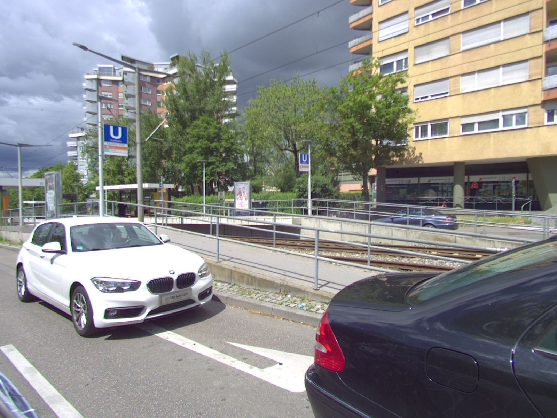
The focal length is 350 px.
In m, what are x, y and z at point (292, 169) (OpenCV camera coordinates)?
(1.78, -4.91, 44.27)

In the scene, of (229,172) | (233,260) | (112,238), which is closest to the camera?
(112,238)

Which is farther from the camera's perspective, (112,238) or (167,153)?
(167,153)

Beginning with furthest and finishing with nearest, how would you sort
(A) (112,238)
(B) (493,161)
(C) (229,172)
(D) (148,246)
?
(C) (229,172), (B) (493,161), (A) (112,238), (D) (148,246)

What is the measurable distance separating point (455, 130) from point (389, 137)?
487cm

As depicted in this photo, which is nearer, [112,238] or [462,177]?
[112,238]

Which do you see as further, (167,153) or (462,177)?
(167,153)

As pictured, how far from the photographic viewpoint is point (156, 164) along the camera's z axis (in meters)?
55.3

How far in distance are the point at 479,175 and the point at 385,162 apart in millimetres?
7801

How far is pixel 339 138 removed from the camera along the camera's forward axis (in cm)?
2532

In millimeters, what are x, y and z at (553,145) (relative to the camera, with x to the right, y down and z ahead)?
(16051, -3620, 20433)

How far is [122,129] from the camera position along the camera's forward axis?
35.6 ft

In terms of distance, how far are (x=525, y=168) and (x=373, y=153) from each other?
10.8 meters

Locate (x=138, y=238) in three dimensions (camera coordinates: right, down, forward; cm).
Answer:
(-237, 48, 584)

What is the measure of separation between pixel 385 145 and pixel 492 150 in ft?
22.0

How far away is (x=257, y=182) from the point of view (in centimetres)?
5226

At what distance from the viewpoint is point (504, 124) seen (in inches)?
881

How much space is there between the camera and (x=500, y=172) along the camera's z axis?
25.6 meters

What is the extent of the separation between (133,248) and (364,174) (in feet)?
75.9

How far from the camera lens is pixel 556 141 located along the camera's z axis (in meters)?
20.3

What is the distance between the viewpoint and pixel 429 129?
83.4 feet

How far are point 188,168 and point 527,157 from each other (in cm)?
4237

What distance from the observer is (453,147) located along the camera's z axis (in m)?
24.3
